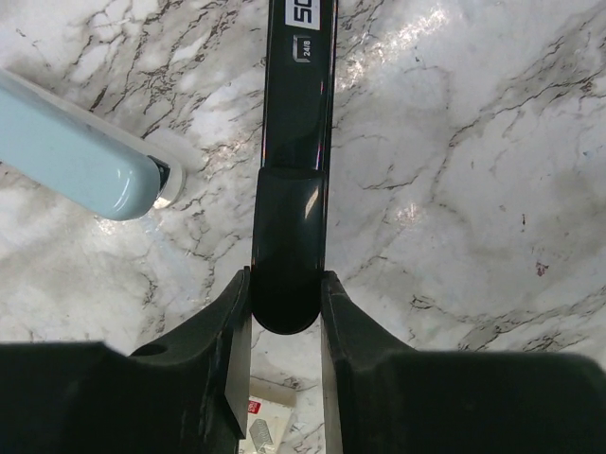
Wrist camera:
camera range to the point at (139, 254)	202 millimetres
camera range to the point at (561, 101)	185 millimetres
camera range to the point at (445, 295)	208 millimetres
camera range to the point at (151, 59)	179 millimetres
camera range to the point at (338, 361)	63 millimetres
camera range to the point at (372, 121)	186 millimetres
